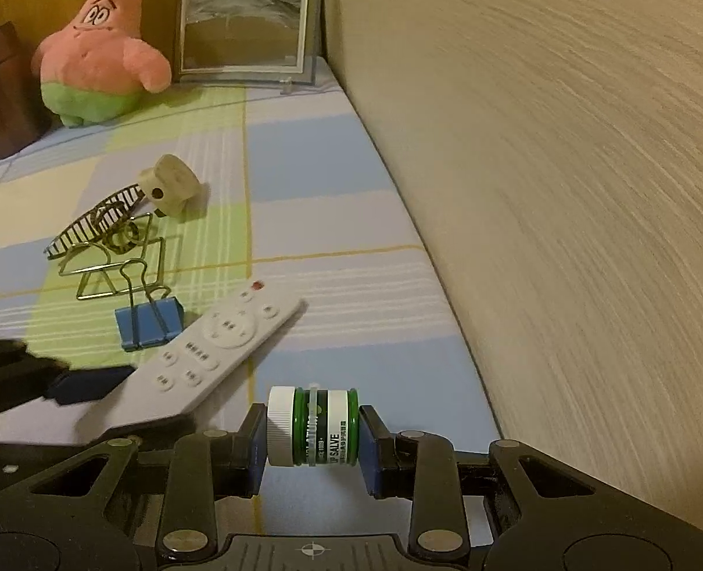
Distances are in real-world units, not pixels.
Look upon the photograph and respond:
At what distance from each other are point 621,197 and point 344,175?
27.1cm

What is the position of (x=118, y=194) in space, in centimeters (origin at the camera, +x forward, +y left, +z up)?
(32.1, 19.2, 7.9)

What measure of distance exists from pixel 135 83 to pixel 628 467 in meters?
0.585

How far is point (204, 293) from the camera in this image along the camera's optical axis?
0.885 ft

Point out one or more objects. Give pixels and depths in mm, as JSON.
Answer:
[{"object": "remote", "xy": [221, 351], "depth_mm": 219}, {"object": "small green-and-white lip salve jar", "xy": [314, 427], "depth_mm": 128}, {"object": "brown canister", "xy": [0, 90], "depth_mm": 405}, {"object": "pink plush star", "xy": [99, 55], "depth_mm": 407}]

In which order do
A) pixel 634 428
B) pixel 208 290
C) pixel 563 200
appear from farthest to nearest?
1. pixel 208 290
2. pixel 563 200
3. pixel 634 428

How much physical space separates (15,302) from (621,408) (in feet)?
1.250

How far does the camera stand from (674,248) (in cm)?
9.0

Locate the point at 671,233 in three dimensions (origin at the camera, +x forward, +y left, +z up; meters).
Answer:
(0.090, -0.084, 0.015)

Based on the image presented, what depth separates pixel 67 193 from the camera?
1.208 feet

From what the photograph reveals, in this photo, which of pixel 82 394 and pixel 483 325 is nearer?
pixel 82 394

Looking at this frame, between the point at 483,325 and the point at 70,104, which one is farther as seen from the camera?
the point at 70,104

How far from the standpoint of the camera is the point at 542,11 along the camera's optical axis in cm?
12.0

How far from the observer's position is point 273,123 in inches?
16.98

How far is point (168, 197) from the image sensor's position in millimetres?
301

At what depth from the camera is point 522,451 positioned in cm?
8.4

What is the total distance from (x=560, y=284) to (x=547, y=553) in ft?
0.386

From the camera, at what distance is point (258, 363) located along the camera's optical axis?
232mm
